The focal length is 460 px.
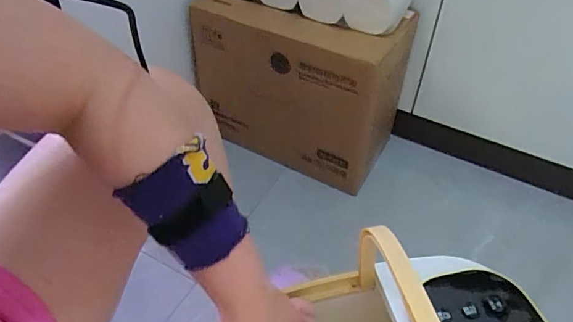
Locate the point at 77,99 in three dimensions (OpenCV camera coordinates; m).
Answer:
(-0.153, -0.045, 0.332)

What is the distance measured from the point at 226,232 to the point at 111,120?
128 millimetres

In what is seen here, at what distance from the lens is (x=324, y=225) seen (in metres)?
0.936

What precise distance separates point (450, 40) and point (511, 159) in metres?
0.309

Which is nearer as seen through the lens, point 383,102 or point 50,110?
point 50,110

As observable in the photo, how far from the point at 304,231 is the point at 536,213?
0.488 m

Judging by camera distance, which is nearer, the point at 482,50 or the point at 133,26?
the point at 133,26

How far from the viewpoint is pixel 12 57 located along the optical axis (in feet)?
0.947

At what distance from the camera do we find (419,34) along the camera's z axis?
920 millimetres

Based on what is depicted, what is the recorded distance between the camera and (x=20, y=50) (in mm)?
287

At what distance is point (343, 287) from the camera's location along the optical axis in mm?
575

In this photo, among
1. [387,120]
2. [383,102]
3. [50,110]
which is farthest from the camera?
[387,120]

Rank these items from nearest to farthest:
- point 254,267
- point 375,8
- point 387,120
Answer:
point 254,267 → point 375,8 → point 387,120

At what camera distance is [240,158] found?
1119 mm

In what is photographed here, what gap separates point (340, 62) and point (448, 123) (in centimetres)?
37.6

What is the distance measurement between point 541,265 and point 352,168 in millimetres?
402

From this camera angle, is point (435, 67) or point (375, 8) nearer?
point (375, 8)

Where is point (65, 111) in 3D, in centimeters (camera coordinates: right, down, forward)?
(-16.5, -3.6, 33.8)

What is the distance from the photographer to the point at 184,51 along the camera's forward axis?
995 mm

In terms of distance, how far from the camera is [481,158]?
1.057 m

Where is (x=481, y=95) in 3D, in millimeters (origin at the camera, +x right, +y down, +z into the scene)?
(416, -140, 980)

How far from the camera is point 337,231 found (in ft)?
2.995

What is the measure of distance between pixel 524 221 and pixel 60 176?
0.871m
